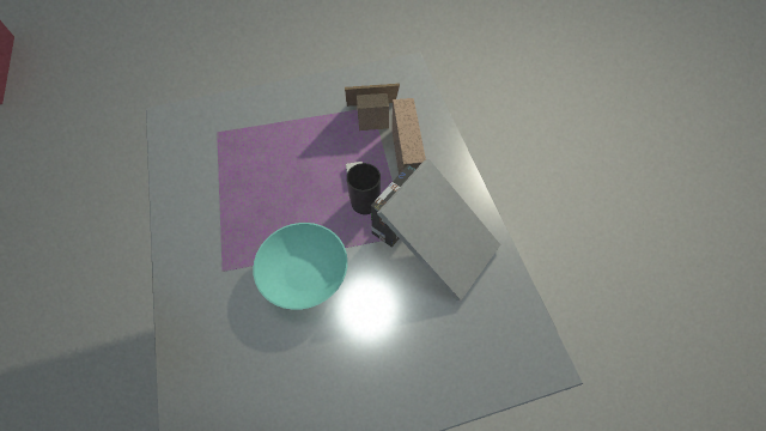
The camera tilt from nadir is 30°.
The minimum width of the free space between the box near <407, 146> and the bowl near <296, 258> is 7.1in.
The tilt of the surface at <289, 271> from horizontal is 1°.
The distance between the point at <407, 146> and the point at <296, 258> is 12.1in.
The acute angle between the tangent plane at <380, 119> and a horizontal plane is 90°.
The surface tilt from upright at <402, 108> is 90°.
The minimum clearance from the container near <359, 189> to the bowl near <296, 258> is 3.0in.
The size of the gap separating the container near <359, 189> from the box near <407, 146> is 1.9in.
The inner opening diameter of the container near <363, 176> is 2.4in.
